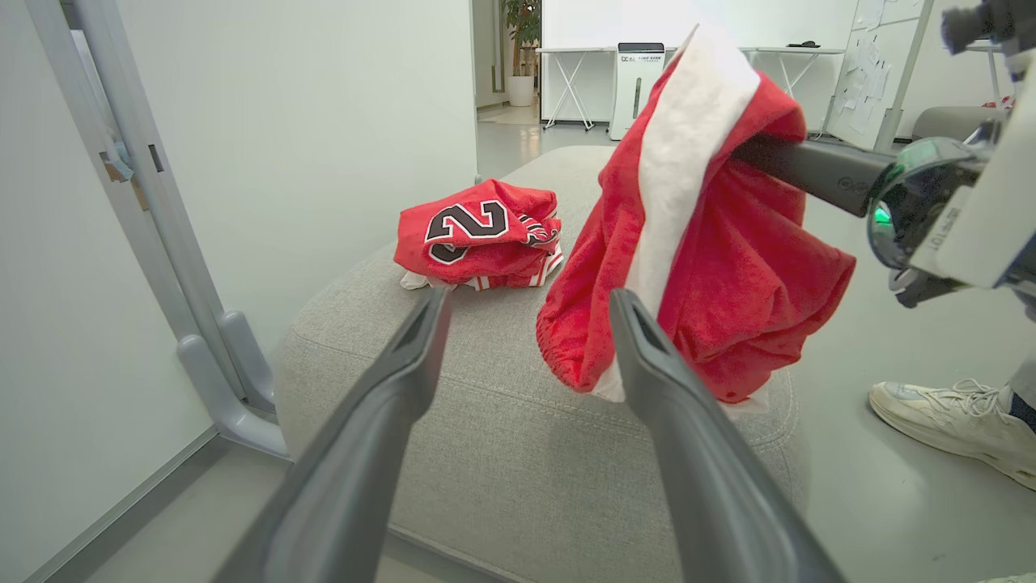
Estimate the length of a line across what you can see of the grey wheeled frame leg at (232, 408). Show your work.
Real size ≈ 19.7 cm
Edges: (178, 345), (270, 453)
Size in pixels = sqrt((270 - 178)^2 + (453 - 345)^2) = 142 px
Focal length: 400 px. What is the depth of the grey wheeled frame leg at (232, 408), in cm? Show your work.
Distance = focal length * real size / size in pixels = 400 * 19.7 / 142 = 55.5 cm
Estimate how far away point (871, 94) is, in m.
2.068
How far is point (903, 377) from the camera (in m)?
0.774
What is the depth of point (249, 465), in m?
0.607
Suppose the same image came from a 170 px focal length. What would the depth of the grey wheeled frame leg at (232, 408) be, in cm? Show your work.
Distance = focal length * real size / size in pixels = 170 * 19.7 / 142 = 23.6 cm
